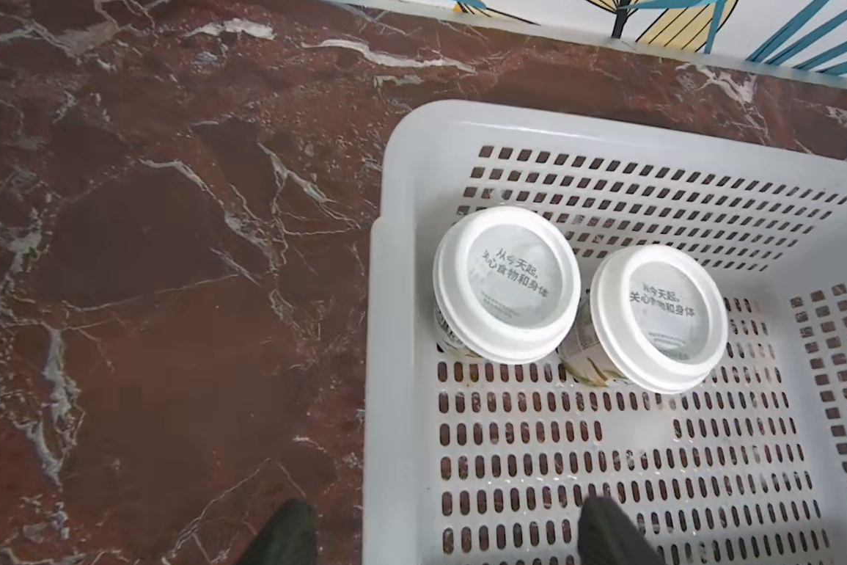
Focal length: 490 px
Nearer to the end effector: the yogurt jar located at (645, 337) or the white basket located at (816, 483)?
=> yogurt jar
